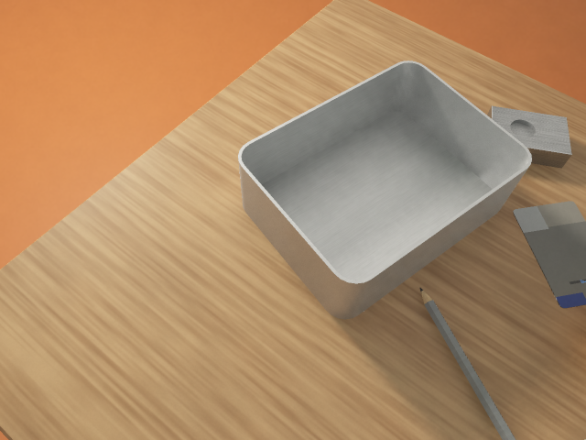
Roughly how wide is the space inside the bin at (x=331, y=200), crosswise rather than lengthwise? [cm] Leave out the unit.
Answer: 13
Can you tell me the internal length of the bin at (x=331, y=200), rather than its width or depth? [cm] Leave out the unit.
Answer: 17
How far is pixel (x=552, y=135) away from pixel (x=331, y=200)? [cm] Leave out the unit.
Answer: 20
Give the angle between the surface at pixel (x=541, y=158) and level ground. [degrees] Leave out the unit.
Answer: 90
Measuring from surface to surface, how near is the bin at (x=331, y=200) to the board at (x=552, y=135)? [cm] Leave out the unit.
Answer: 2
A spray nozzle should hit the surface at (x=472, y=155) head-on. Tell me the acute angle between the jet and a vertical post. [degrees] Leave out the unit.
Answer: 90
